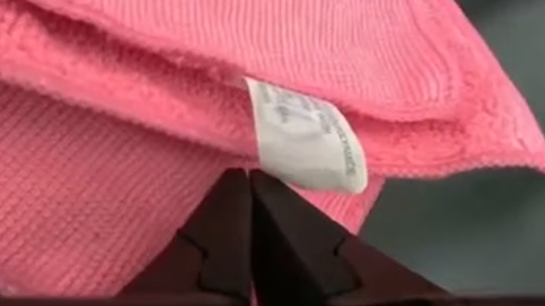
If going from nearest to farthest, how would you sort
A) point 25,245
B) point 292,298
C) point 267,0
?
point 292,298, point 25,245, point 267,0

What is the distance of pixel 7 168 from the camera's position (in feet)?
0.31

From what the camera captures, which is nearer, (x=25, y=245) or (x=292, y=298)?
(x=292, y=298)

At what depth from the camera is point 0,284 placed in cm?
9.5

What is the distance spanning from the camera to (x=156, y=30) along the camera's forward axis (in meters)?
0.10

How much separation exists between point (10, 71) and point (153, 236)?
4.6 centimetres

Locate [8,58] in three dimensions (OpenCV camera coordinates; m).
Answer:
(-0.046, -0.016, 0.083)

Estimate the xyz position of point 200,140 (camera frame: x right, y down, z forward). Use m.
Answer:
(-0.015, -0.003, 0.107)

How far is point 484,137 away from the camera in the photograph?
0.459 ft

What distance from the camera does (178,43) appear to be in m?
0.10

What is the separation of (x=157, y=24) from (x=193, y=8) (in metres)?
0.01

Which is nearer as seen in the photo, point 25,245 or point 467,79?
point 25,245

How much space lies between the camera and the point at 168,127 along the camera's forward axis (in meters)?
0.10

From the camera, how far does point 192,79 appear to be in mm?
109

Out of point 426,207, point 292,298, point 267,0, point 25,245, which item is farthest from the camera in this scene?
point 426,207

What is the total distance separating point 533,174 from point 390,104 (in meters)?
0.13

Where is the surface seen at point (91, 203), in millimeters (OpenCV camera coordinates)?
(-38, 11, 103)

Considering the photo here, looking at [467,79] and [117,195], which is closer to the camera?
[117,195]

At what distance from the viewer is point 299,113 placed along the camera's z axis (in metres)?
0.11

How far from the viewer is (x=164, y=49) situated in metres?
0.10

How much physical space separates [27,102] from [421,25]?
108mm

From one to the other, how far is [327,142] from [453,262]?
0.10 meters

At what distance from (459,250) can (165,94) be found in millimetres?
134
